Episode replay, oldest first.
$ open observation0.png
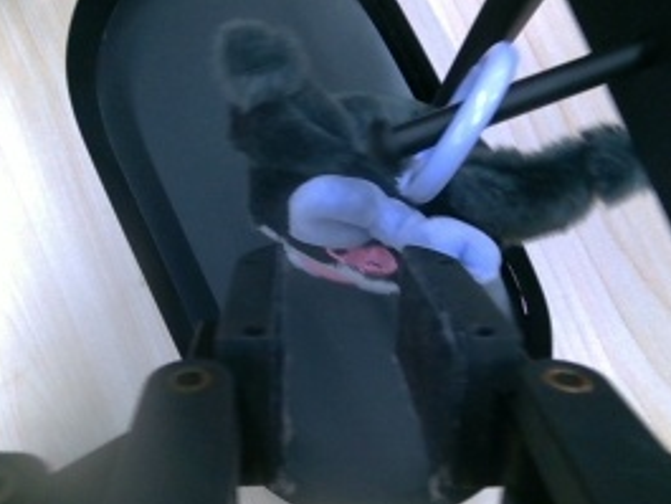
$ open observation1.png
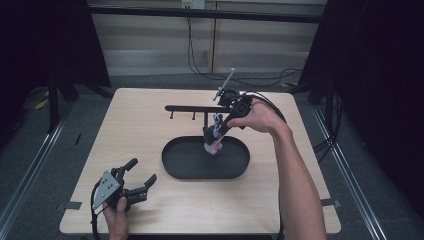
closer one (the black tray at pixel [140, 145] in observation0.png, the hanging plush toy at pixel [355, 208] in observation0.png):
The hanging plush toy.
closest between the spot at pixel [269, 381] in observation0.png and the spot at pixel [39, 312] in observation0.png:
The spot at pixel [269, 381] in observation0.png.
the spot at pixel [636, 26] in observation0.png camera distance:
8.7 cm.
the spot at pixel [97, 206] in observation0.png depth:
27.1 cm.
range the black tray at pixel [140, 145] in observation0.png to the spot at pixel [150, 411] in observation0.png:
23.5 cm.
